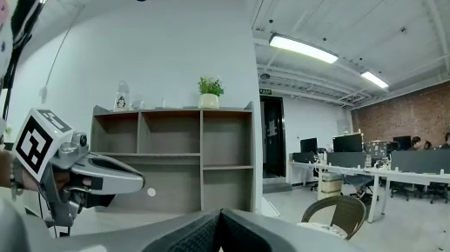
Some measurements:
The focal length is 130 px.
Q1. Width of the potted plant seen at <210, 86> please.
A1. around 11.3 cm

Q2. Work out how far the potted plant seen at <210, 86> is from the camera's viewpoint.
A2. around 60.7 cm

